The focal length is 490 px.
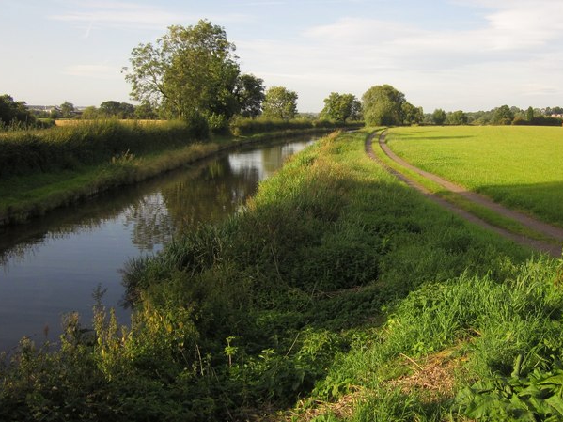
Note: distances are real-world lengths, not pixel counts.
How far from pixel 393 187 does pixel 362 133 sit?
57276 millimetres

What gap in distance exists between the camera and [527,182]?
23.2m

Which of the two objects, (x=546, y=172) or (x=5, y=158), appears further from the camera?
(x=546, y=172)

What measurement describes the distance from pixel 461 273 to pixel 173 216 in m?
13.7

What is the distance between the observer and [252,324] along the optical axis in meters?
8.16

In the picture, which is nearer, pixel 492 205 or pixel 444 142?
pixel 492 205

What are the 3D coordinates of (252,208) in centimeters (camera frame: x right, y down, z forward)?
(-89, -9, 1492)

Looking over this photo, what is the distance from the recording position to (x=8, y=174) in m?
21.2

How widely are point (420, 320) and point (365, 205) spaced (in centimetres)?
850

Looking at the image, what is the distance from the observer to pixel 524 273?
7.48 metres

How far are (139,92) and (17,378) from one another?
4916 cm

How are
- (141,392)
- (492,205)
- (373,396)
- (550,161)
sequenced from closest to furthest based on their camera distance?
(373,396) < (141,392) < (492,205) < (550,161)

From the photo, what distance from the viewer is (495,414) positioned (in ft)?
13.4

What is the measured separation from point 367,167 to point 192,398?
20109mm

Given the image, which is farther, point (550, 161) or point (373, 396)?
point (550, 161)

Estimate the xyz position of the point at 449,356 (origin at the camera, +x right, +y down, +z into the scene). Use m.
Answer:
(1.95, 1.69, 5.71)

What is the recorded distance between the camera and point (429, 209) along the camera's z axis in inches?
603

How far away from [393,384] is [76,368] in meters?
3.54

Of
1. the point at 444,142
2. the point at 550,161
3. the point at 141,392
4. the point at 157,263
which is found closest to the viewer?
the point at 141,392

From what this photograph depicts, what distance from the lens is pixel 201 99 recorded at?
5287cm

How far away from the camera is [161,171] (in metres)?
33.3

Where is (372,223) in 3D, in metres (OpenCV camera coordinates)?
(2.46, 0.33, 13.28)

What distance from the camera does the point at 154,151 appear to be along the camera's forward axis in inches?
1545
